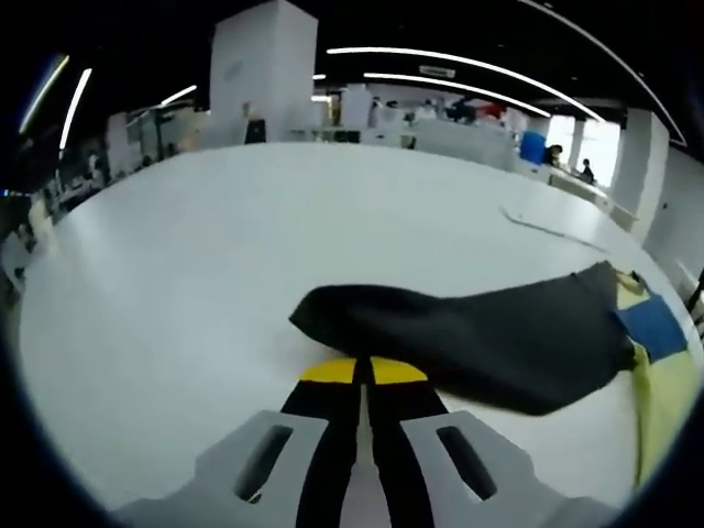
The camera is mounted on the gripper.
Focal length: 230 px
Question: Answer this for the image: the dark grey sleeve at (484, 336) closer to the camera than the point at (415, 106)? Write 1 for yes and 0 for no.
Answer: 1

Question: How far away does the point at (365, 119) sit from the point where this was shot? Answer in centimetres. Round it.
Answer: 202 cm

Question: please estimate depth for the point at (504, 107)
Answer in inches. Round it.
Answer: 173 in

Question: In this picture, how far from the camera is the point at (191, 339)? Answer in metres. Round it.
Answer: 0.13 m

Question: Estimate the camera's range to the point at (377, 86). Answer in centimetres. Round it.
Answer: 509 cm

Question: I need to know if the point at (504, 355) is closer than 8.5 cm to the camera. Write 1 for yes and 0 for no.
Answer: 0

